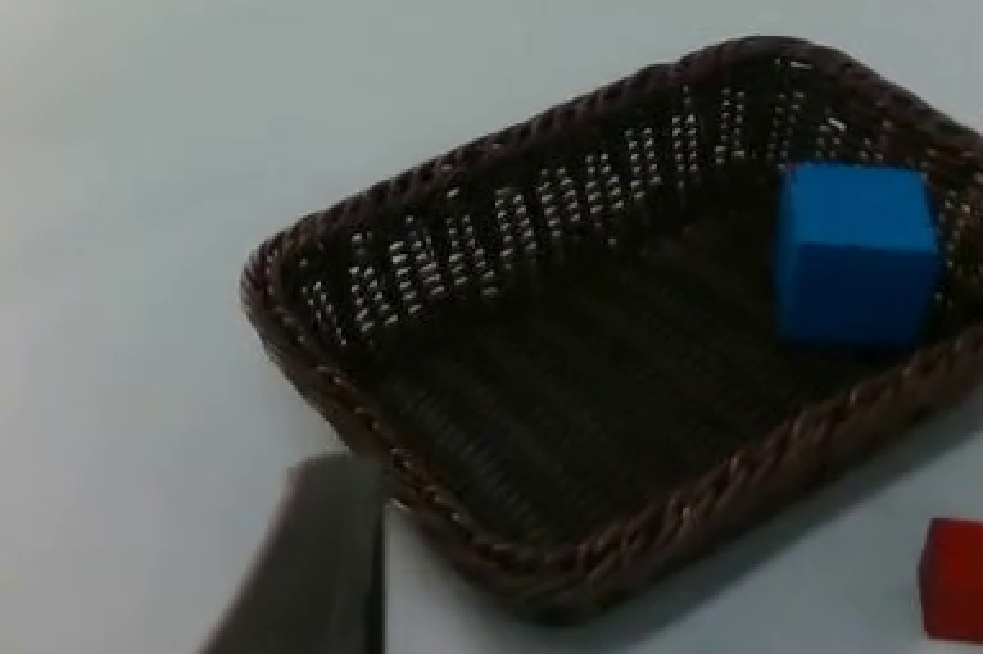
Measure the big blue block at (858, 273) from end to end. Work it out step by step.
True size ≈ 6.8 cm
Edge pixels: (858, 167), (858, 344)
Apparent size = 344 - 167 = 177 px
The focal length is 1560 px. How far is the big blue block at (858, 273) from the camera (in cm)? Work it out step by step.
Distance = focal length * true size / apparent size = 1560 * 6.8 / 177 = 59.9 cm
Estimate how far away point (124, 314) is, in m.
0.659
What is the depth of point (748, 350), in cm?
61.4
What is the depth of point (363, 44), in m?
0.822
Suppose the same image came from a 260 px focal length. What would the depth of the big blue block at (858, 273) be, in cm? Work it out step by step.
Distance = focal length * true size / apparent size = 260 * 6.8 / 177 = 10.0 cm
